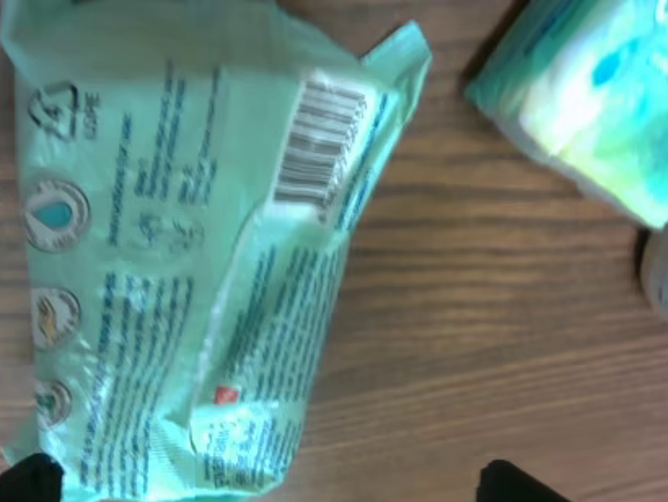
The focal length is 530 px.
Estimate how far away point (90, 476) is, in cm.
11.6
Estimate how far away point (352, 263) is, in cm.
14.4
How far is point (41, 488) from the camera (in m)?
0.087
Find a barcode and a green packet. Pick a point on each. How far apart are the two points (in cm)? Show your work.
Barcode: at (333, 105), depth ≈ 9.4 cm
Green packet: at (210, 127), depth ≈ 9.0 cm
Offset across the image ≈ 2.2 cm
Depth offset = 9.4 - 9.0 = 0.4 cm
Straight-line distance = sqrt(offset across the image^2 + depth offset^2) = sqrt(2.2^2 + 0.4^2) = 2.2 cm
